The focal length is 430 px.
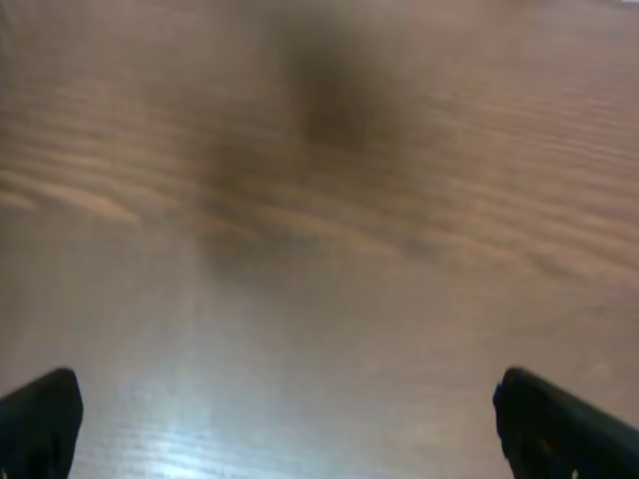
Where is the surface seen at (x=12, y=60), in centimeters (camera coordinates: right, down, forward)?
(-18.9, -11.0, 24.9)

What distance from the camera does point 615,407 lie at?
28.4 cm

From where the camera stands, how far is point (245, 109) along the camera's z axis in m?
0.271

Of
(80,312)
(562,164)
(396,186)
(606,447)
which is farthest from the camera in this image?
(562,164)

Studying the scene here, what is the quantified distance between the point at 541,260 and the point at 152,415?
0.844 feet

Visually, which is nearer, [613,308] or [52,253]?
[52,253]

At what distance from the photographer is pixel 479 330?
10.87 inches

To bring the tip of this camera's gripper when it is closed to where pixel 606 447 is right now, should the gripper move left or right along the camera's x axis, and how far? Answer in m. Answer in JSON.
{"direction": "right", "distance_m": 0.050}

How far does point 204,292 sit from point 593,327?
0.809 ft

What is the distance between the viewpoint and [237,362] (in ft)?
0.811

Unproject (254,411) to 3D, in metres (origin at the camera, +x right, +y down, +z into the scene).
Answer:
(-0.037, 0.099, 0.245)

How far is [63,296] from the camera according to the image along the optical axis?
0.235 meters

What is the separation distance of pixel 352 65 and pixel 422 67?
0.159 feet

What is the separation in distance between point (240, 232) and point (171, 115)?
0.280 feet

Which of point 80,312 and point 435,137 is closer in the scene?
point 80,312

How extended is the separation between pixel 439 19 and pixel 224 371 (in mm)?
273

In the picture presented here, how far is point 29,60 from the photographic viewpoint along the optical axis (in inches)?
9.87

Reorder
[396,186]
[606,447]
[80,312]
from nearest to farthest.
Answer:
[606,447] → [80,312] → [396,186]

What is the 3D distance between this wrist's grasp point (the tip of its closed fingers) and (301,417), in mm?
169

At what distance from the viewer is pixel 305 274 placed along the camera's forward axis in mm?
262

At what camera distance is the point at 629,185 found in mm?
310

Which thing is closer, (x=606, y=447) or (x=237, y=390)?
(x=606, y=447)

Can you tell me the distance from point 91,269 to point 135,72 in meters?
0.125

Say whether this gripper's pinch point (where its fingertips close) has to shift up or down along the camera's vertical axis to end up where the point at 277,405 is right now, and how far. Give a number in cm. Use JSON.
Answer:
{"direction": "down", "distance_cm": 6.2}

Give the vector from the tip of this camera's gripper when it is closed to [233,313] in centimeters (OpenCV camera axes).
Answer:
(-4.2, 0.9, 15.6)

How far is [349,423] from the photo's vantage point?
0.254 m

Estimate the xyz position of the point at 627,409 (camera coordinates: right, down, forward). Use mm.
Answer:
(192, 106, 285)
